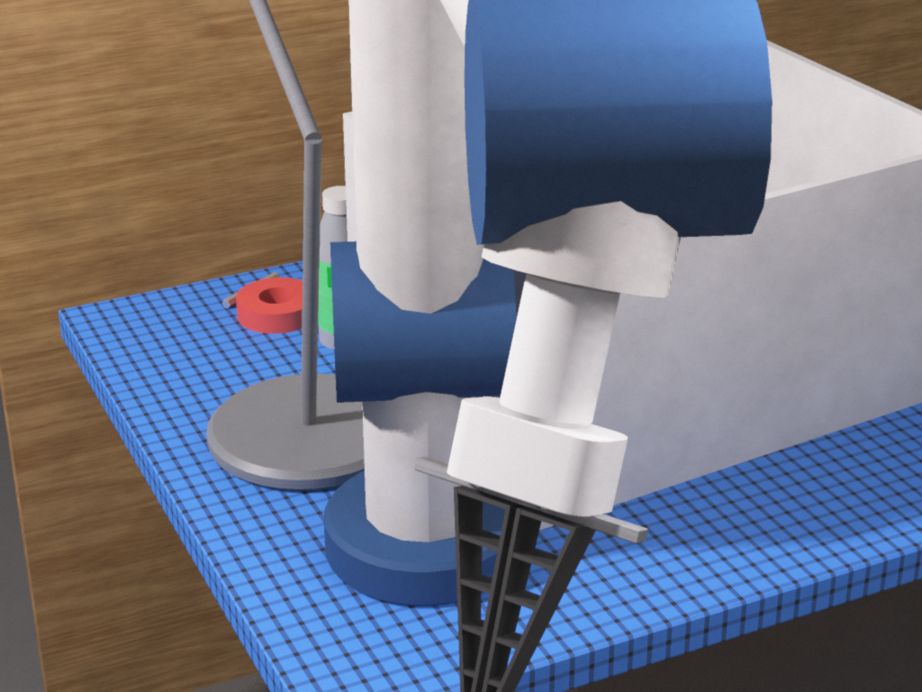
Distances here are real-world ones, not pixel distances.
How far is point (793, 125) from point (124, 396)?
2.021 ft

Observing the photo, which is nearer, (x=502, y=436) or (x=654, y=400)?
(x=502, y=436)

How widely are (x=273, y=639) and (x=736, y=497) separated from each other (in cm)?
37.0

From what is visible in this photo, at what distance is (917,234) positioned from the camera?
1372 mm

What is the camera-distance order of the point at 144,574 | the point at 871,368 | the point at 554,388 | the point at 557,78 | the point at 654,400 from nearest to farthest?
the point at 557,78, the point at 554,388, the point at 654,400, the point at 871,368, the point at 144,574

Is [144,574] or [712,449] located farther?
[144,574]

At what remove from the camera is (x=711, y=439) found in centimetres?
135.2

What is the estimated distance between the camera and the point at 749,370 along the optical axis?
4.402 ft

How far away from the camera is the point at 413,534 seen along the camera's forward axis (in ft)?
4.022

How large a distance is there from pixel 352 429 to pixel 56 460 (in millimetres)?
736

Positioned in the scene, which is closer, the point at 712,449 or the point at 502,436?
the point at 502,436

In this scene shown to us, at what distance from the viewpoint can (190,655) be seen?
2.225m

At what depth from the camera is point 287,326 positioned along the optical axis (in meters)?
1.566

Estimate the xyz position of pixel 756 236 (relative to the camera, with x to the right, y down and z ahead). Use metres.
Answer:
(0.212, -0.078, 1.287)

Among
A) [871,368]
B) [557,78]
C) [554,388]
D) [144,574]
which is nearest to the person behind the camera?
[557,78]

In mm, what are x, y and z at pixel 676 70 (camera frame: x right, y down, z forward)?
(87, -111, 723)

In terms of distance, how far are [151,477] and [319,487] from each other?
14.2cm

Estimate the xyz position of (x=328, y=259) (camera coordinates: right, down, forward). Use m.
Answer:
(-0.111, -0.072, 1.501)

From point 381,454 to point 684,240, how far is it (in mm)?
260

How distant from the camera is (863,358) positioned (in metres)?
1.400

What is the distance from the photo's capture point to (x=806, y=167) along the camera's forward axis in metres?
1.558

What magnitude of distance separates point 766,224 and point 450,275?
0.916 feet

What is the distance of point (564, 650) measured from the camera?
117.9cm
